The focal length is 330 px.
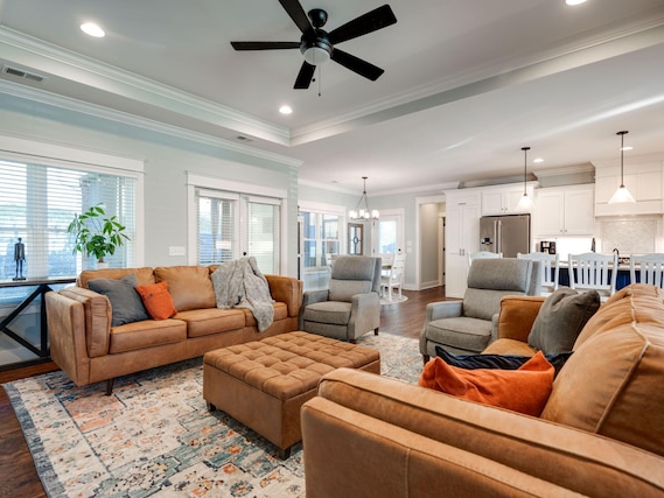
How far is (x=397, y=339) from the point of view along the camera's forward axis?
4.01 m

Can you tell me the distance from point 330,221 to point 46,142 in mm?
5603

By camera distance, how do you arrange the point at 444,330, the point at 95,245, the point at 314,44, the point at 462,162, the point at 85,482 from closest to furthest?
1. the point at 85,482
2. the point at 314,44
3. the point at 444,330
4. the point at 95,245
5. the point at 462,162

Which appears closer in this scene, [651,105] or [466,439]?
[466,439]

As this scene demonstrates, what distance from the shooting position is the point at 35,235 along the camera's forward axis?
323 centimetres

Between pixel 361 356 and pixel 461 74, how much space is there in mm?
2791

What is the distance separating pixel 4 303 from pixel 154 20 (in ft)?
9.47

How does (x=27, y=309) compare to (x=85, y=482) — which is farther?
(x=27, y=309)

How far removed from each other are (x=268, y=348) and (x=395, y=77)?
109 inches

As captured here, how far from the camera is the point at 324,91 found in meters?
3.54

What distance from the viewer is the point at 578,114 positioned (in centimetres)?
366

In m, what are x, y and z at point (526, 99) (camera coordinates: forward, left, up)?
(3.29, -1.95, 1.49)

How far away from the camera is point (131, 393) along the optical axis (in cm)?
261

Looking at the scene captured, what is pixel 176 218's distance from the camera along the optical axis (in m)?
4.21

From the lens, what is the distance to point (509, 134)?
4330mm

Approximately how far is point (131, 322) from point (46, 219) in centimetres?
148

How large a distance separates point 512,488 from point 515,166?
6491 millimetres

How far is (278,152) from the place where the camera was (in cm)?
514

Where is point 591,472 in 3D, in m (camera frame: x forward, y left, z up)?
(0.58, -0.46, -0.40)

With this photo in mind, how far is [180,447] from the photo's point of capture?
75.6 inches

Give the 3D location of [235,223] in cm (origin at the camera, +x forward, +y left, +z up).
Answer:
(489, 143, 38)

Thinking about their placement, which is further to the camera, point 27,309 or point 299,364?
point 27,309

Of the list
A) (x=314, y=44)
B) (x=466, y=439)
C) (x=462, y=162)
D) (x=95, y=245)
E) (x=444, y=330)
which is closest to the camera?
(x=466, y=439)
